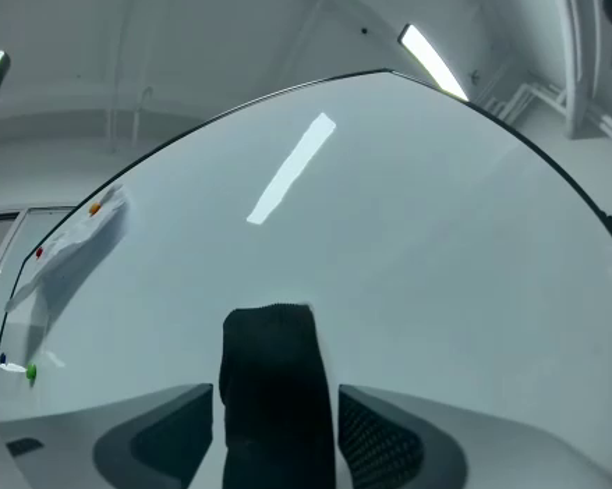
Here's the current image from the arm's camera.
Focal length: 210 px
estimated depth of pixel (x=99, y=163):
119cm
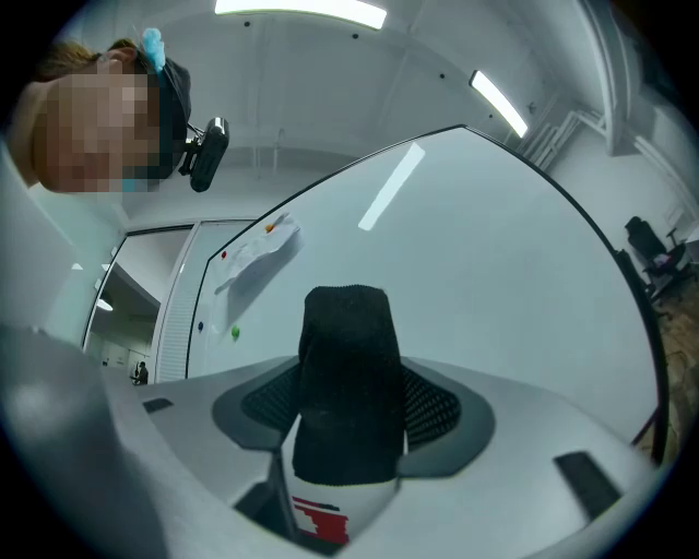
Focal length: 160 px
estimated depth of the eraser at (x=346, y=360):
9cm
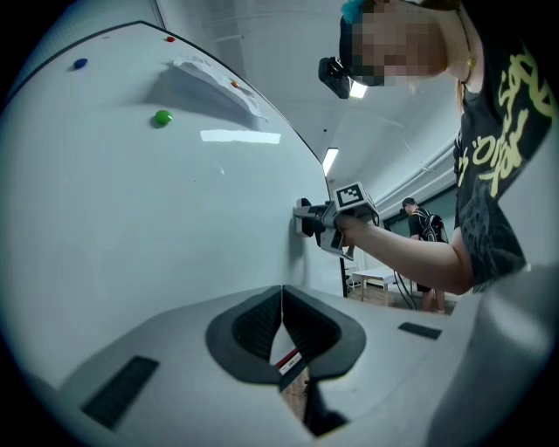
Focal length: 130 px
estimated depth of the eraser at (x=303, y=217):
36cm
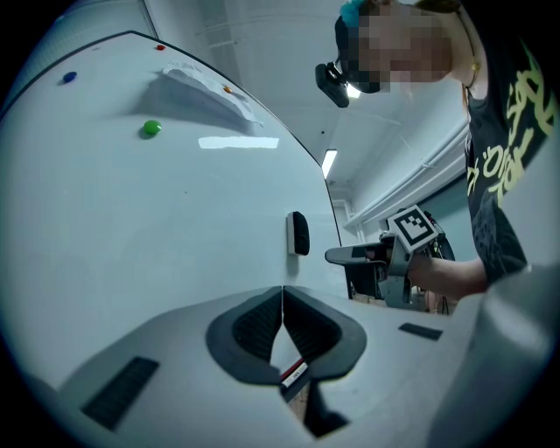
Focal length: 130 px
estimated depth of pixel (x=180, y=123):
18cm
